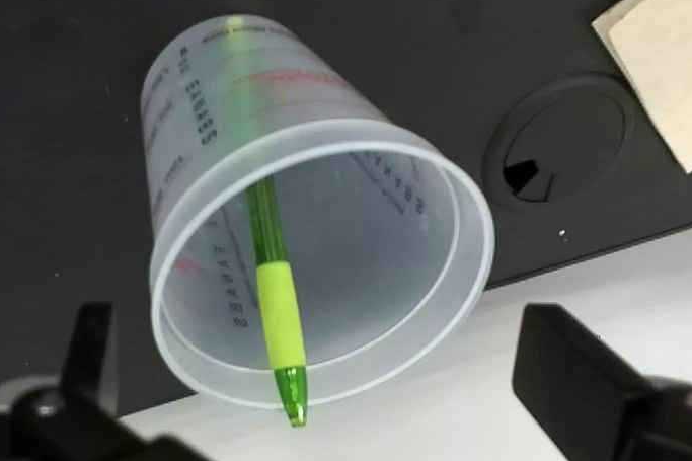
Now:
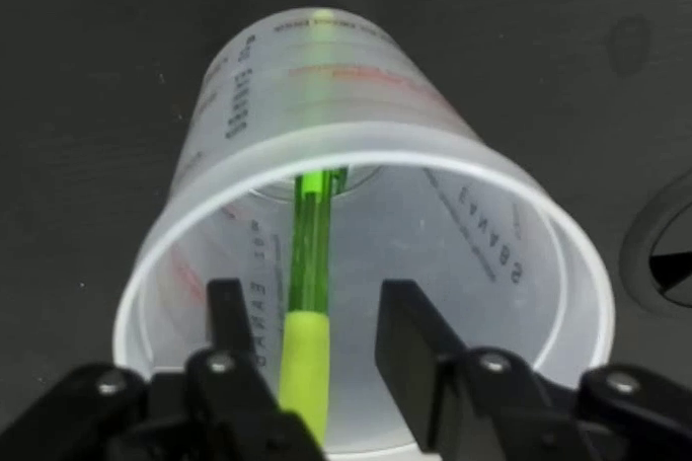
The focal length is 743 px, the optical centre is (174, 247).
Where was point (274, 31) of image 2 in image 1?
[202, 43]
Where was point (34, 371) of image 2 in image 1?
[21, 356]
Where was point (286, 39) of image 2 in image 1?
[216, 49]
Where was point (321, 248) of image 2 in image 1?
[272, 212]
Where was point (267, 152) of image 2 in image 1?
[245, 156]
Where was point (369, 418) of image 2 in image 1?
[328, 334]
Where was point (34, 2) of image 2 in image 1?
out of view
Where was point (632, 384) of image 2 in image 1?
on the gripper
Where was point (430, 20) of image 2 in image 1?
[315, 13]
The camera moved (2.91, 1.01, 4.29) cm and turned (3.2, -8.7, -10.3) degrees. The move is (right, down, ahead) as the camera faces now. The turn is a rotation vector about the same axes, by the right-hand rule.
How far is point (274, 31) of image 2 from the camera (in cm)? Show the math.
In image 1: (202, 43)
Lens distortion: small
With the camera's turn undone = (202, 43) rotated by (-3.2, 8.7, 10.3) degrees = (348, 102)
Disparity in x = 348 − 274 = 74 px
Pixels from centre = 348 − 174 = 174 px
Depth = (focal length × move right − pixels from centre × move ahead) ÷ disparity = (743 × 2.91 − 174 × 4.29) ÷ 74 = (2162.13 − 746.46) ÷ 74 = 1415.67 ÷ 74 = 19.1 cm
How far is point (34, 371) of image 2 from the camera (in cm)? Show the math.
In image 1: (21, 356)
Lens distortion: small
With the camera's turn undone = (21, 356) rotated by (-3.2, 8.7, 10.3) degrees = (114, 377)
Disparity in x = 114 − 34 = 80 px
Pixels from centre = 114 − 174 = -60 px
Depth = (focal length × move right − pixels from centre × move ahead) ÷ disparity = (743 × 2.91 − (-60) × 4.29) ÷ 80 = (2162.13 − (-257.4)) ÷ 80 = 2419.53 ÷ 80 = 30.2 cm
